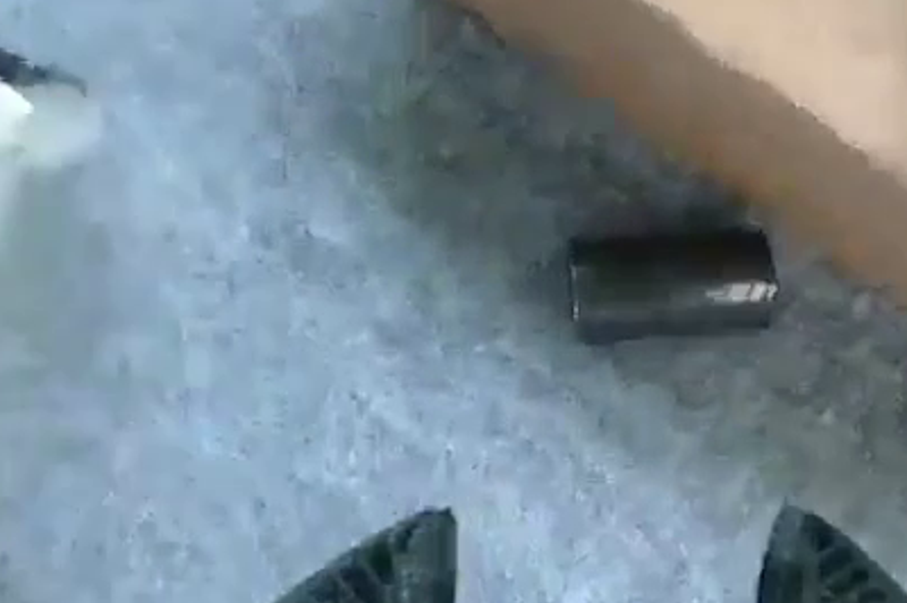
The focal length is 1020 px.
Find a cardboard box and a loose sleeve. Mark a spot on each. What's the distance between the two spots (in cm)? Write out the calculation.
Cardboard box: pixel (806, 184), depth ≈ 16.5 cm
Loose sleeve: pixel (674, 284), depth ≈ 18.3 cm
Offset in the image plane ≈ 2.5 cm
Depth offset = 18.3 - 16.5 = 1.8 cm
Straight-line distance = √(offset in the image plane² + depth offset²) = √(2.5² + 1.8²) = 3.1 cm
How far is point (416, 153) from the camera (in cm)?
20.1
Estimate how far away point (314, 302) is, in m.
0.20
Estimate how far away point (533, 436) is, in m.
0.19
